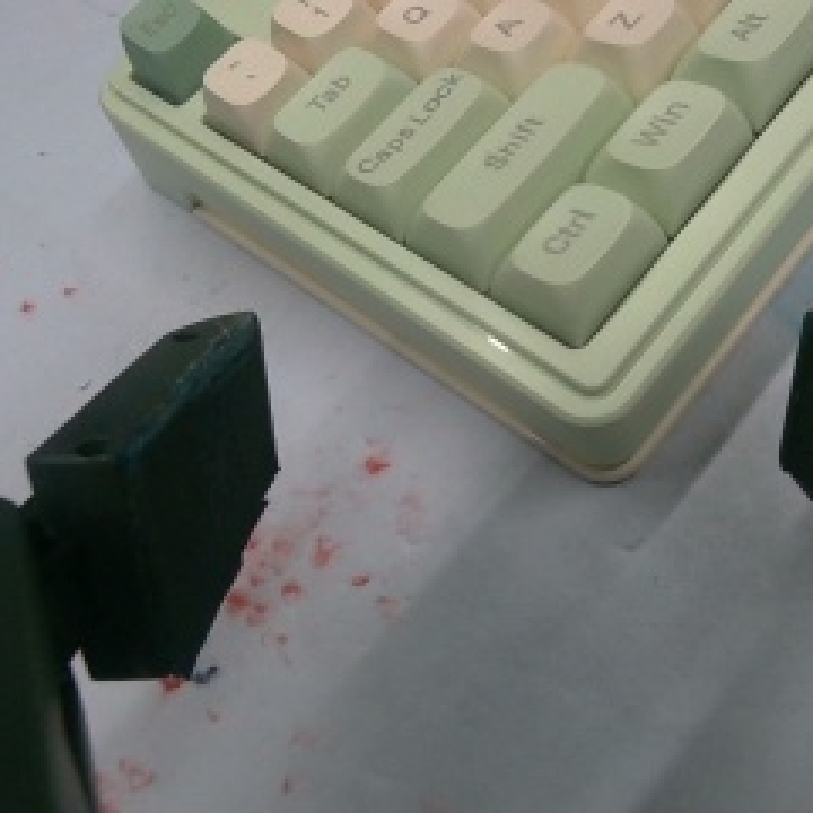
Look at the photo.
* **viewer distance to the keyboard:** 11.5 cm
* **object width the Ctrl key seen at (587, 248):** 2.2 cm
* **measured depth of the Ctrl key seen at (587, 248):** 10.5 cm
